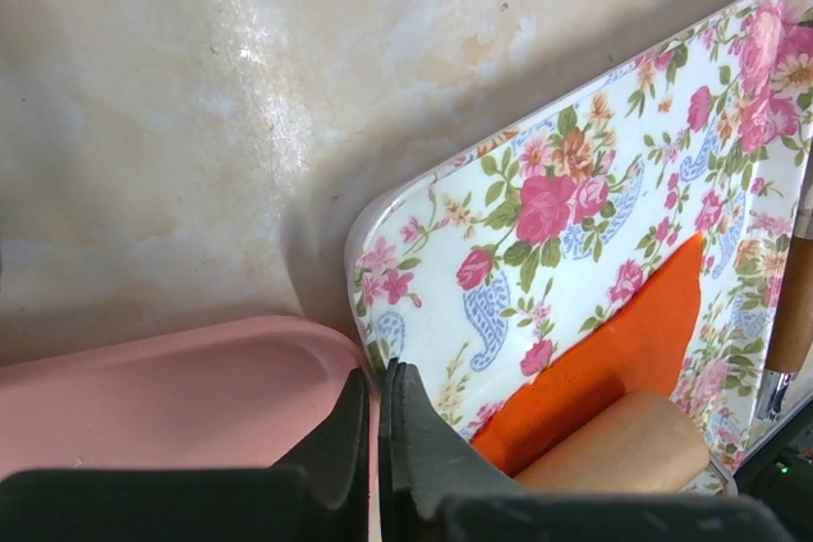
Horizontal direction for moving the turned wood handle at 807,278 to the tray at 509,248? (left/right)
Answer:
left
For the turned wood handle at 807,278 to reach the pink board at 207,396, which depth direction relative to the camera is needed: farther or closer?
Answer:
closer
To get to the tray at 509,248, must the pink board at 207,396 move right or left in the picture?
Answer:
right
Would the fingertips stop short of being level with the tray at 509,248 if the gripper moved 4 in the way it points?
Answer:
no
To reach the pink board at 207,396 in this image, which way should the turned wood handle at 807,278 go vertically?
Answer:
down
